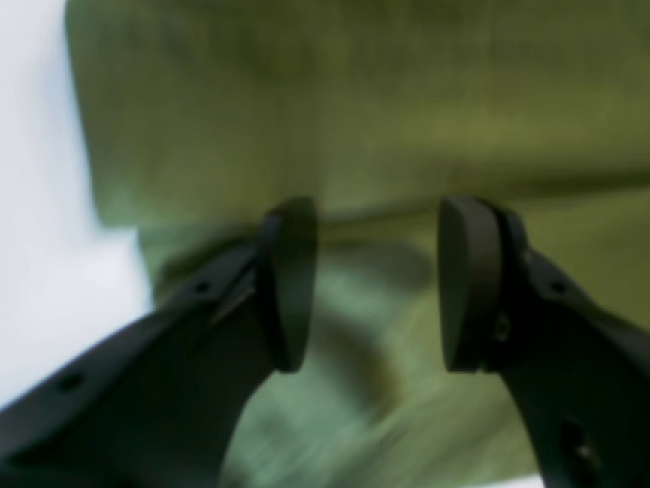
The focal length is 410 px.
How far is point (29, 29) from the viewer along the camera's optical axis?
0.154 metres

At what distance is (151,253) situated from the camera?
13.7cm

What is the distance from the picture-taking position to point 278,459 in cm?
14.1

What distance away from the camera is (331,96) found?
0.428ft

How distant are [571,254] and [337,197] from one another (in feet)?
0.269

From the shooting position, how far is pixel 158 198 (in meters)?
0.133

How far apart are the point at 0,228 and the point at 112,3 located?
8.3 centimetres

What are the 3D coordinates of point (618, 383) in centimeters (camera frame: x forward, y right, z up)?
(5.6, 4.5, -2.2)

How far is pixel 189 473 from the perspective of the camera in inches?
3.03

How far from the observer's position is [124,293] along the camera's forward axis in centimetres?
14.8

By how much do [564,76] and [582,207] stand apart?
0.166 feet

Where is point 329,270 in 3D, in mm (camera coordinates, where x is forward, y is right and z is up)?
(130, 2, -8)

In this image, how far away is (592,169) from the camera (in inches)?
5.31

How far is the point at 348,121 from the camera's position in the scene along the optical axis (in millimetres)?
130

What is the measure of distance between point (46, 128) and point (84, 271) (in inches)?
1.96

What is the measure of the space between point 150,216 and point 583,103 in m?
0.155

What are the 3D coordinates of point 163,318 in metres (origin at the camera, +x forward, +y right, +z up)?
(0.078, -0.028, -0.013)

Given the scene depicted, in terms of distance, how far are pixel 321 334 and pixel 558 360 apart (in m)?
0.080
